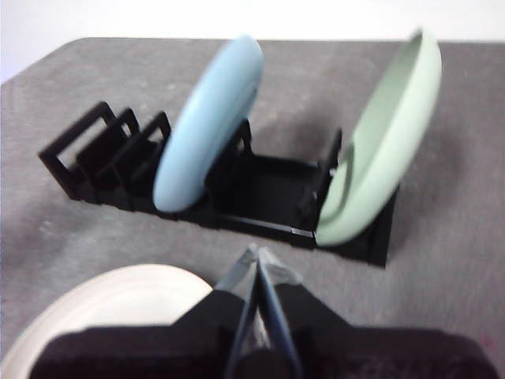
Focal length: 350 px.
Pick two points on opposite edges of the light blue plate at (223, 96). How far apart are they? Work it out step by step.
Physical span ≈ 18.1 cm
Edge pixels: (158, 209), (256, 41)
Span in the image = sqrt((256 - 158)^2 + (209 - 41)^2) = 194 px
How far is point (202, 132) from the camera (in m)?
0.280
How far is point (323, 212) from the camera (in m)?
0.363
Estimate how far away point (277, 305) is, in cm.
8.8
